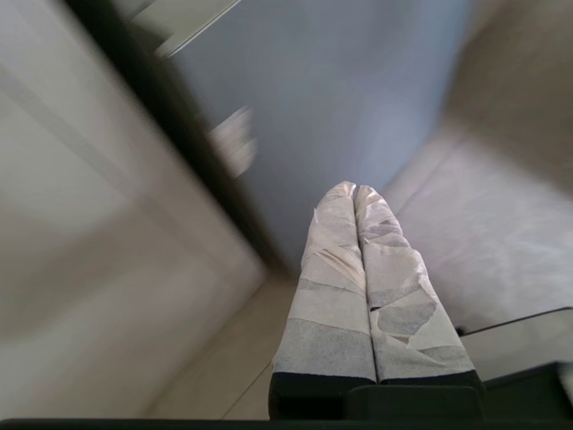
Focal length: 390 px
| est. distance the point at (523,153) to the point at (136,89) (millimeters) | 1029 |
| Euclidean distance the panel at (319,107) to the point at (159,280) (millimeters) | 356 |
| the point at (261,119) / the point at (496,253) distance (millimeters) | 784 |
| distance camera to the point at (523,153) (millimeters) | 1027 |
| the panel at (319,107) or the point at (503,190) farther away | point at (503,190) |
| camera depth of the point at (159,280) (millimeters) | 613 |
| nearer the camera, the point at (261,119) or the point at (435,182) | point at (261,119) |
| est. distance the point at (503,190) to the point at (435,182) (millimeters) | 181 |
